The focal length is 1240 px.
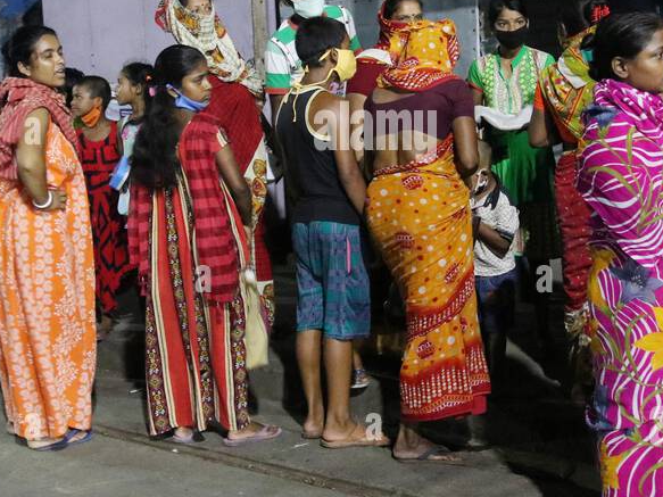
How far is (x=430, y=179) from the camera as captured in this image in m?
5.18

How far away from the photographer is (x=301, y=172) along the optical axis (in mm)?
5533

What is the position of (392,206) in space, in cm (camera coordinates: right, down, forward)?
(26, -18, 521)

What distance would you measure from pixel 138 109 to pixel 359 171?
252cm

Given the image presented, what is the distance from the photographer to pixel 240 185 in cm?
576

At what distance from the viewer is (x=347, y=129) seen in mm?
5318

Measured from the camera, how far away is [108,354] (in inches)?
303

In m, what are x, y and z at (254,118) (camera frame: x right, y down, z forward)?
(-0.41, -0.69, 6.64)

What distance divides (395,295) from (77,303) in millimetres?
1592

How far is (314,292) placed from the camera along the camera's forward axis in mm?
5688

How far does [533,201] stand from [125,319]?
2.82 meters

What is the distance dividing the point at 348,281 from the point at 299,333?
39 centimetres

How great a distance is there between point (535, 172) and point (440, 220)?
174 cm

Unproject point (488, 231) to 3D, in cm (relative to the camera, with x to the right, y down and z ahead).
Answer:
(76, -8, 597)

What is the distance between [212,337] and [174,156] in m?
0.87

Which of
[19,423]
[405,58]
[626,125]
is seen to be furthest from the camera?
[19,423]

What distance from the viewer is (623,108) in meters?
3.83

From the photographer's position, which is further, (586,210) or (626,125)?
(586,210)

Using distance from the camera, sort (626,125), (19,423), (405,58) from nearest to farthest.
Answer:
1. (626,125)
2. (405,58)
3. (19,423)

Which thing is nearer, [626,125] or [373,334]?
[626,125]

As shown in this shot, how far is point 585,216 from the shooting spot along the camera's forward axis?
561cm

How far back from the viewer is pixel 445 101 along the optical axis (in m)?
5.11

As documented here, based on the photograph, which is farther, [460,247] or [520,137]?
[520,137]
